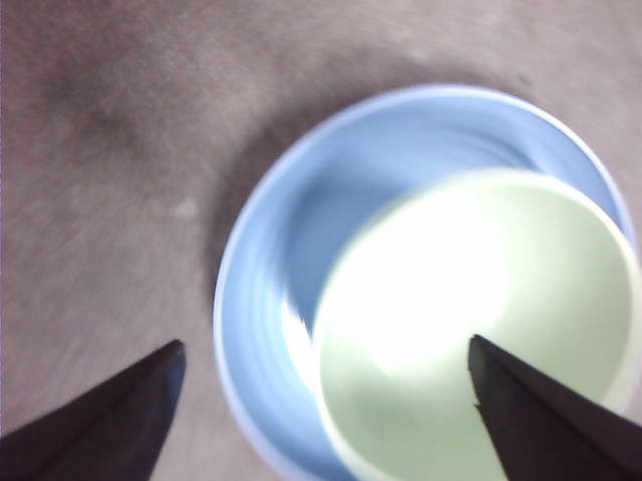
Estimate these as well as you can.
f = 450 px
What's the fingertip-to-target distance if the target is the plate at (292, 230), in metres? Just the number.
0.091
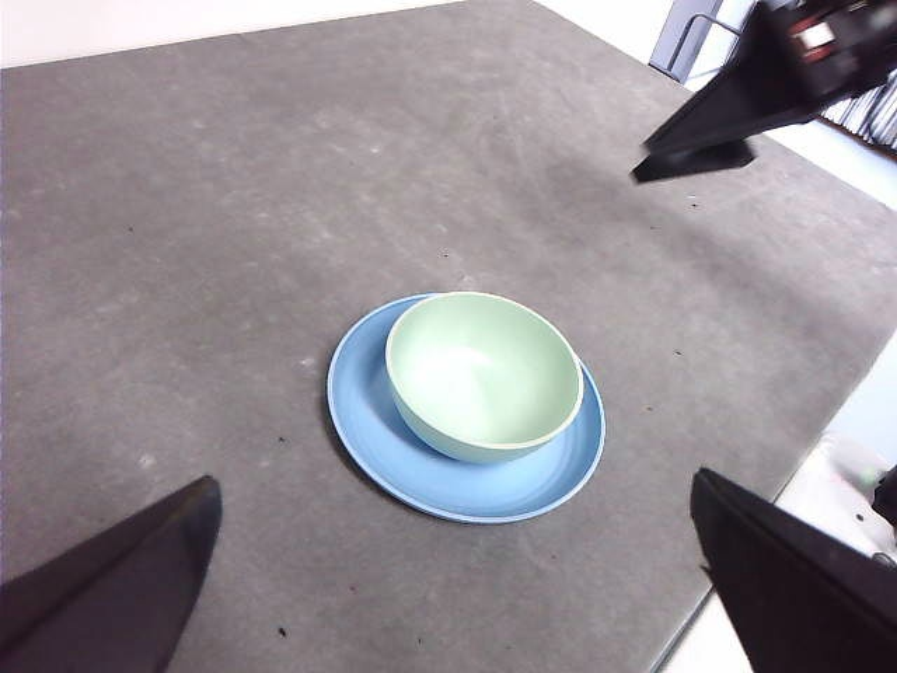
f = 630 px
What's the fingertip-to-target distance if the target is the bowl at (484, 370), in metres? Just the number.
0.366
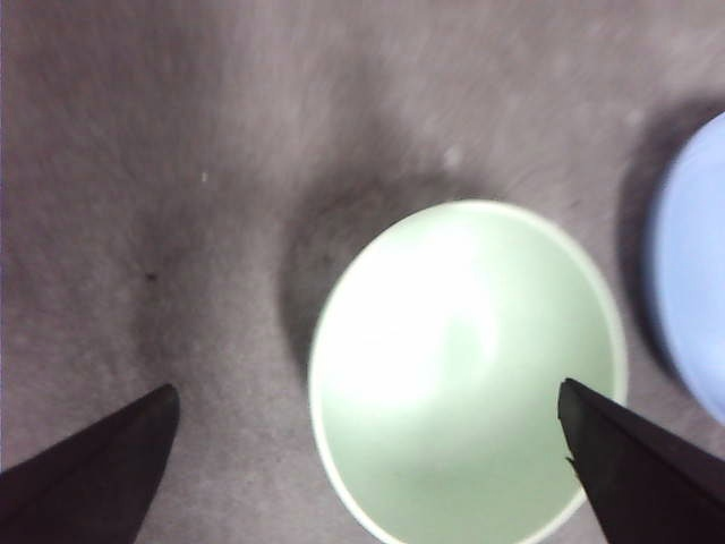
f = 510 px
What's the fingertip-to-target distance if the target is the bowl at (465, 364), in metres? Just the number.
0.137
